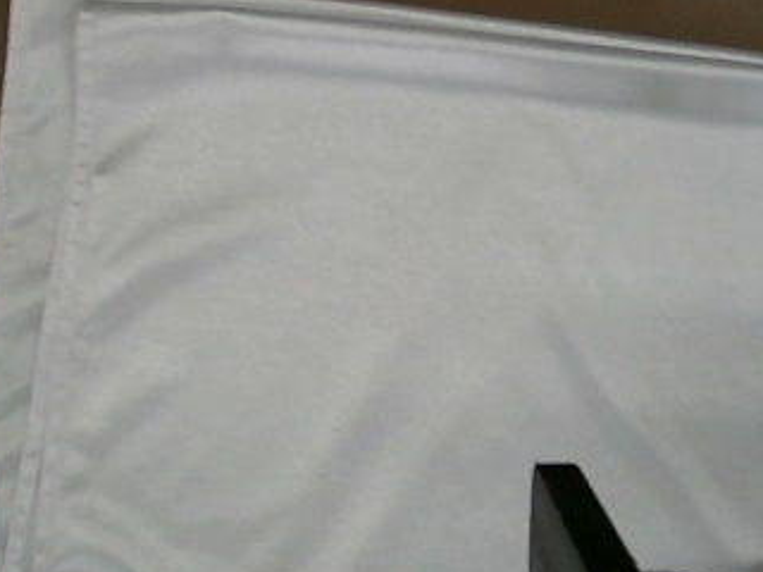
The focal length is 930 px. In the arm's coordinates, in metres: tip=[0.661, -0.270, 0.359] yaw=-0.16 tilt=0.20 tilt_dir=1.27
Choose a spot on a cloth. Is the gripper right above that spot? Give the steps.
Cloth: at (504, 291)
Spot straight below the gripper: (287, 337)
Gap right in the image ≈ 0.123 m
Gap up in the image ≈ 0.023 m
Image right, in the arm's axes = (cos(yaw), sin(yaw)) = (cos(-0.16), sin(-0.16)) = (0.987, -0.159)
Image up, in the arm's axes = (-sin(yaw), cos(yaw)) = (0.159, 0.987)
Move = gap right × image right + gap up × image up = 0.123 × (0.987, -0.159) + 0.023 × (0.159, 0.987) = (0.125, 0.003) m
Target = tip + move = (0.661, -0.270) + (0.125, 0.003) = (0.786, -0.267) m
Length of the move = √(0.125² + 0.003²) = 0.125 m
Lined up (within 0.02 m)? 0.125 ≥ 0.02, so no
